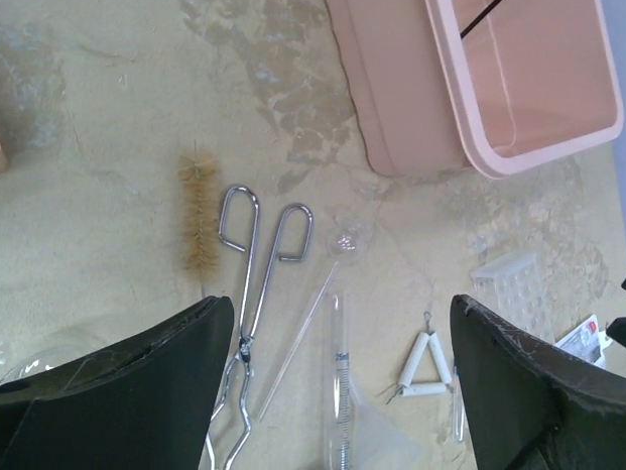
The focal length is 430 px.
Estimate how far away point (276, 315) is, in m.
0.341
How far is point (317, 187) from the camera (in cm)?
37.0
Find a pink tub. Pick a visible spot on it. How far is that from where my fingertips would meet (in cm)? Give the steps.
Where the fingertips would meet: pixel (339, 305), depth ≈ 14.8 cm
Pink tub: pixel (496, 101), depth ≈ 47.1 cm
Forward = object depth - fingertip depth = 47.1 - 14.8 = 32.3 cm
Right of the fingertips ≈ 15.4 cm
Down from the fingertips ≈ -16.7 cm
Straight-line distance = sqrt(forward^2 + right^2 + down^2) = sqrt(32.3^2 + 15.4^2 + (-16.7)^2) = 39.5 cm
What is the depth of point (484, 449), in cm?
10.8
